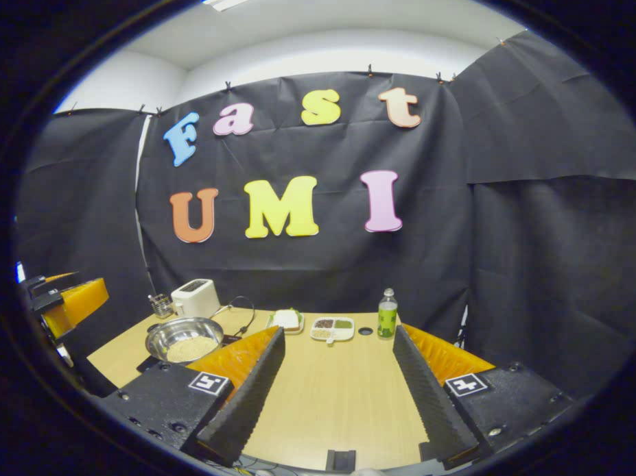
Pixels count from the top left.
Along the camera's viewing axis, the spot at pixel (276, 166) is 95 centimeters out.
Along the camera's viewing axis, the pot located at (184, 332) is 60 centimeters out.
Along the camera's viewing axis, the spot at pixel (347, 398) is 40 centimeters out.
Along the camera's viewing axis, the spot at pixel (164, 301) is 81 centimeters out.
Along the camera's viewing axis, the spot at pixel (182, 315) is 73 centimeters out.
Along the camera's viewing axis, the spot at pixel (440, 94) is 75 centimeters out.
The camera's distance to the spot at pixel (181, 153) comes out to 95 centimeters.
